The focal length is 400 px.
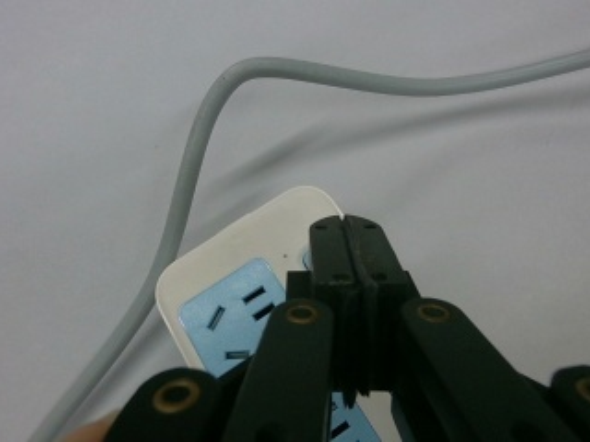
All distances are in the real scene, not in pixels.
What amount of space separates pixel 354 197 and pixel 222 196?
59 mm

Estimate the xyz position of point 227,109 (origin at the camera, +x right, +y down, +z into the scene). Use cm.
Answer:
(-3.2, -5.4, 19.3)

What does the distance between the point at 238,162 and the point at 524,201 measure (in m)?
0.127

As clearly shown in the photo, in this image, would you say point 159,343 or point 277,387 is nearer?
point 277,387

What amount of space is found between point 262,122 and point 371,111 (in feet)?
0.169

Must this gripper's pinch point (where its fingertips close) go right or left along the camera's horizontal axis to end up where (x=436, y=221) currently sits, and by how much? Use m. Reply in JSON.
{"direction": "right", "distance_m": 0.046}

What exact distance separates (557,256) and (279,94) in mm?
142

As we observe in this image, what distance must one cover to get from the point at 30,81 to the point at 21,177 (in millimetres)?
54

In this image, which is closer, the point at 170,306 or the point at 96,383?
the point at 170,306

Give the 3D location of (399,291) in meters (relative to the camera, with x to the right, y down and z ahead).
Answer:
(0.021, 0.014, 0.079)

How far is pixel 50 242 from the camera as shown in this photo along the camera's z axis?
180 millimetres

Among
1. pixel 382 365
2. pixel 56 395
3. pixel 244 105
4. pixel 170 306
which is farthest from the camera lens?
pixel 244 105

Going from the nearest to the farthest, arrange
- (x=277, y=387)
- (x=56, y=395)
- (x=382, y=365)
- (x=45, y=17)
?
1. (x=277, y=387)
2. (x=382, y=365)
3. (x=56, y=395)
4. (x=45, y=17)

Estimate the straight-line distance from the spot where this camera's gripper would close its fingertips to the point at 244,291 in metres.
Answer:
0.041

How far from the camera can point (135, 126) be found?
0.194 meters

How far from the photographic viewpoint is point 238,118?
0.191 m

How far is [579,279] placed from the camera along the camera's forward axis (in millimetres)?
157

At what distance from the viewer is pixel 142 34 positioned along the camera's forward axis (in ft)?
0.692

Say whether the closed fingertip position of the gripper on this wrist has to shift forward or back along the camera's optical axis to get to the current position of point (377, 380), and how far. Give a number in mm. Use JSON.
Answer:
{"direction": "back", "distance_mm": 34}

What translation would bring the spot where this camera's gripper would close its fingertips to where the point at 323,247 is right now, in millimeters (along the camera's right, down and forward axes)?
(-7, -1, -18)

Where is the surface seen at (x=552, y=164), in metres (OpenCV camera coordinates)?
(0.114, -0.025, 0.172)

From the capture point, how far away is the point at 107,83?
203 mm

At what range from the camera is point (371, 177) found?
0.177 m

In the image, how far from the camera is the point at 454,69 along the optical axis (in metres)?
0.191

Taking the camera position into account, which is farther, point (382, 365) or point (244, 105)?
point (244, 105)

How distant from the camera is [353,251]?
93 mm
